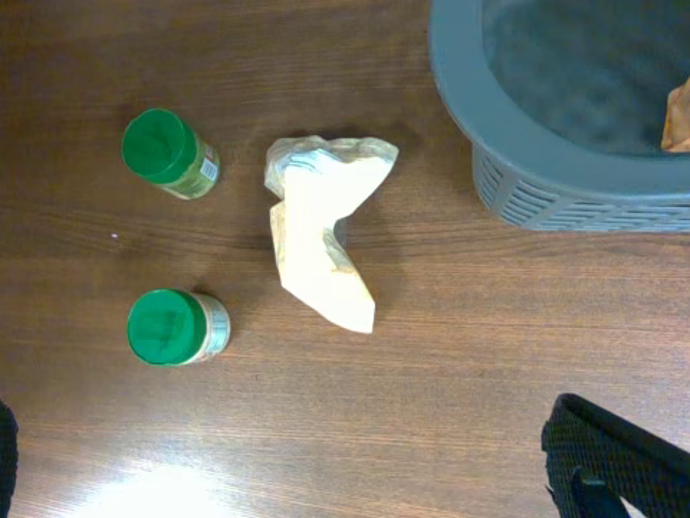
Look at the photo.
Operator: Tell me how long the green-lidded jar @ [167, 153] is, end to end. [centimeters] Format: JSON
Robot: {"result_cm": 9.6}
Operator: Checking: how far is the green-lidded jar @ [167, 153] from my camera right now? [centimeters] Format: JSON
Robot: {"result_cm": 42.7}
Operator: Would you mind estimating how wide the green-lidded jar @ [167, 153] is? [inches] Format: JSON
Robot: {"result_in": 2.4}
